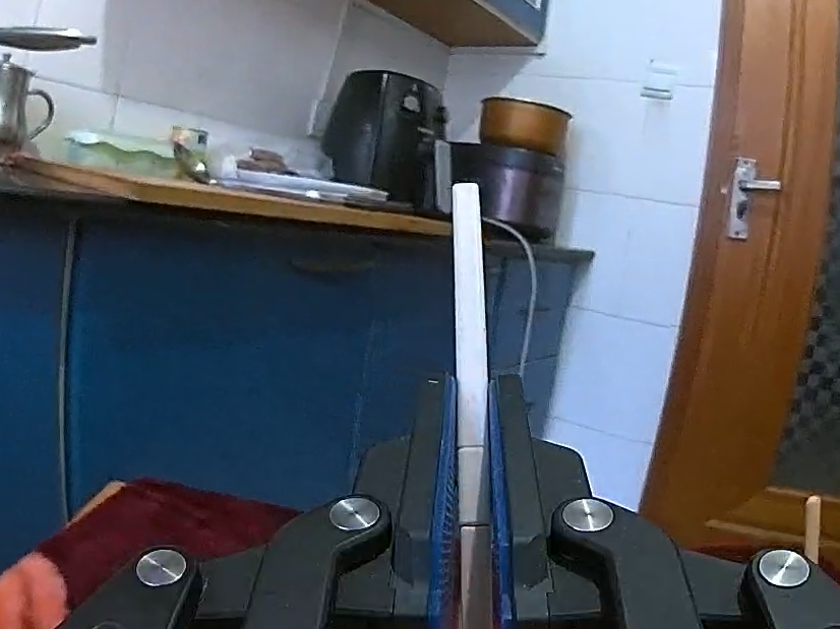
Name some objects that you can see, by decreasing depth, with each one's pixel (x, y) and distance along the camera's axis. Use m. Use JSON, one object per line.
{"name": "brown pot", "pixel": [527, 125], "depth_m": 1.449}
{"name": "black air fryer", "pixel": [383, 129], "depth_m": 1.178}

